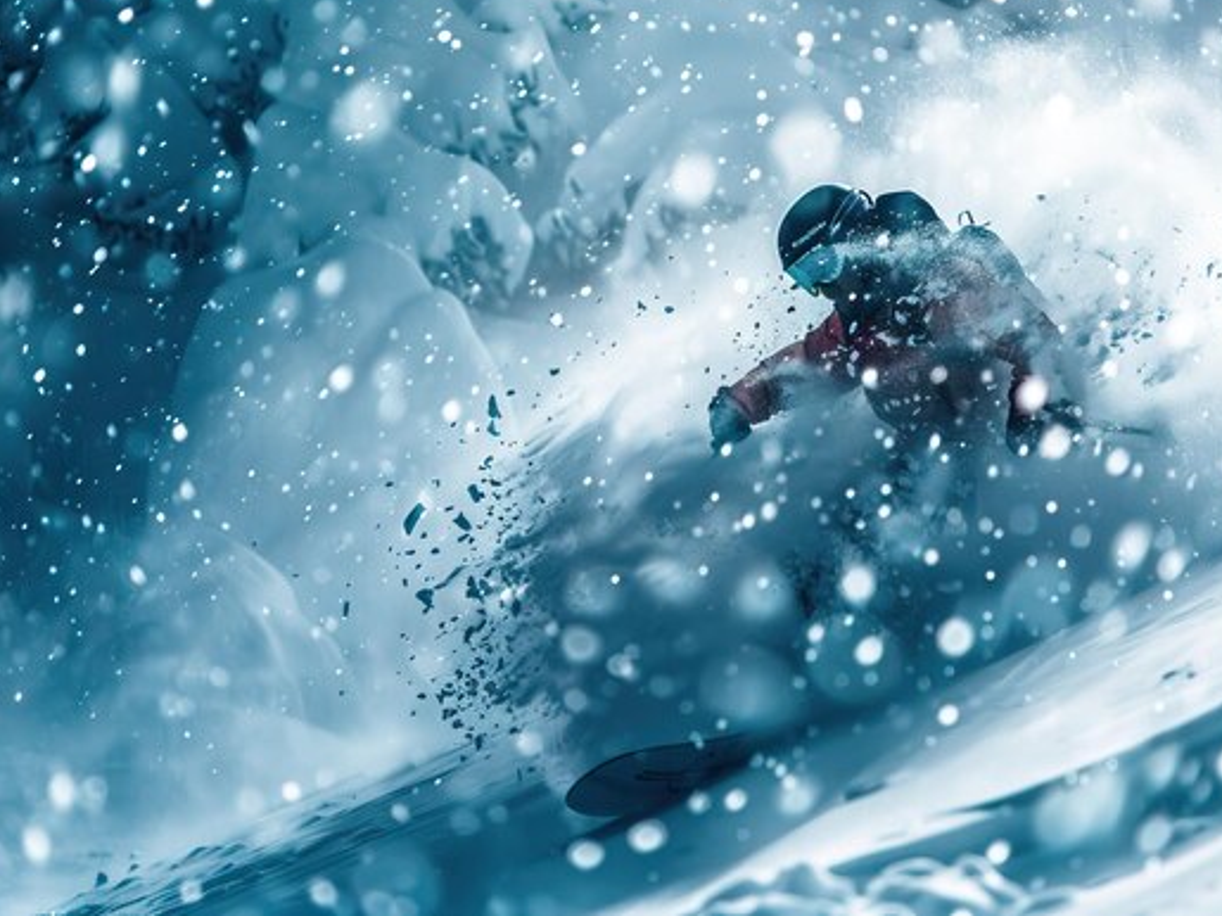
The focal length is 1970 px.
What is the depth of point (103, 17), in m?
5.58
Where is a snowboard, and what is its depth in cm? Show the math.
Pixel: (658, 774)
Opposite edges: (565, 803), (762, 743)
Span in the image = √((762 − 565)² + (803 − 743)²) = 206 px
Actual span ≈ 49.9 cm
Depth = focal length × actual span ÷ span in the image = 1970 × 49.9 ÷ 206 = 477.2 cm
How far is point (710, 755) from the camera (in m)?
4.79
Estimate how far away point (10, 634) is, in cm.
551.3
